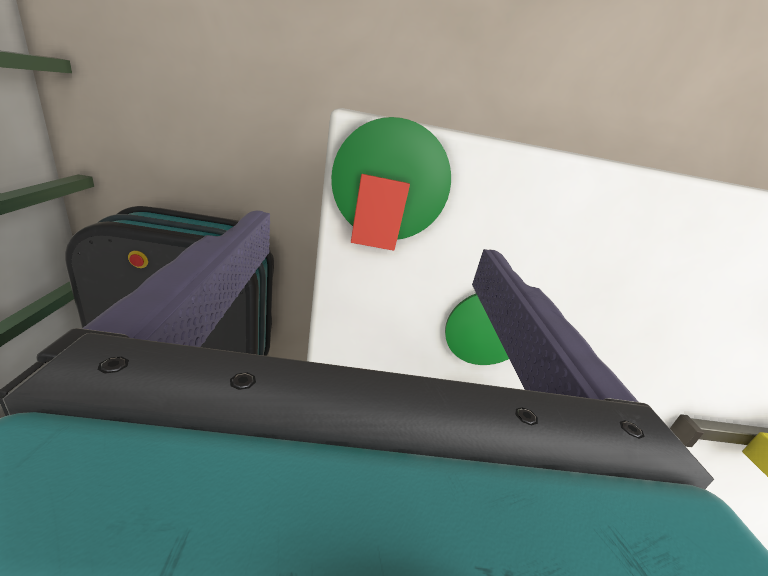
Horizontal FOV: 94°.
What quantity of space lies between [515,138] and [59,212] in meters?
1.39

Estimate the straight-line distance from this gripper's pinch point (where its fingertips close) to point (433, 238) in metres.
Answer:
0.20

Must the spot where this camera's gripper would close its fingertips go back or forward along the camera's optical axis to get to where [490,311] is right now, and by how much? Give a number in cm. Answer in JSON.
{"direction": "back", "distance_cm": 2.5}

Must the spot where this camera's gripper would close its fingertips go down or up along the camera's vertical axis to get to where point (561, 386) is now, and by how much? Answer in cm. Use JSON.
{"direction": "down", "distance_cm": 5.3}

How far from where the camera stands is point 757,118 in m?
1.02

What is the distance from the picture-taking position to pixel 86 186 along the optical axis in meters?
1.06

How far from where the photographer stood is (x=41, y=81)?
3.155ft

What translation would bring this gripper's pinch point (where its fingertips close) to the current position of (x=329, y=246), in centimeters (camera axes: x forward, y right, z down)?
(19.5, -5.7, -2.5)

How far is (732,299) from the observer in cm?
43.9

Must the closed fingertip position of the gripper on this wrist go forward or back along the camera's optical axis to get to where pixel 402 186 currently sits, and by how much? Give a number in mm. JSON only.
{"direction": "forward", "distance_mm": 142}

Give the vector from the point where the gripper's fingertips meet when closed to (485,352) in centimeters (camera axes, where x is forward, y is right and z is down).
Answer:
(24.9, 13.3, 10.4)

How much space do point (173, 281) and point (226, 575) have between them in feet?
0.32

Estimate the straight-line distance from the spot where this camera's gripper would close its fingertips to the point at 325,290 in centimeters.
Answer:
23.1

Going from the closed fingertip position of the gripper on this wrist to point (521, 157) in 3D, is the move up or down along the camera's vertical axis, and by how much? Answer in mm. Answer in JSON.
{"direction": "up", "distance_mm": 109}

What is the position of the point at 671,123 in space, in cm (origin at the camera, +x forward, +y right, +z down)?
(102.6, 82.2, -47.0)

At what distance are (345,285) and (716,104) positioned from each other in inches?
49.00

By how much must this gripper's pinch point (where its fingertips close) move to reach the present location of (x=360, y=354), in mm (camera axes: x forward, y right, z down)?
(265, -26, 109)

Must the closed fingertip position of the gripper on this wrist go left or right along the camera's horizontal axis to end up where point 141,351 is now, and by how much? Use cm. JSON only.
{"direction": "left", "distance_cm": 4.4}

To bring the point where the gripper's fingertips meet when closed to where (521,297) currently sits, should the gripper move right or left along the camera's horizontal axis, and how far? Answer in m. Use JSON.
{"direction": "right", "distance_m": 0.064}

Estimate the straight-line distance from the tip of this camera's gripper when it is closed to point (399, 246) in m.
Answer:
0.20
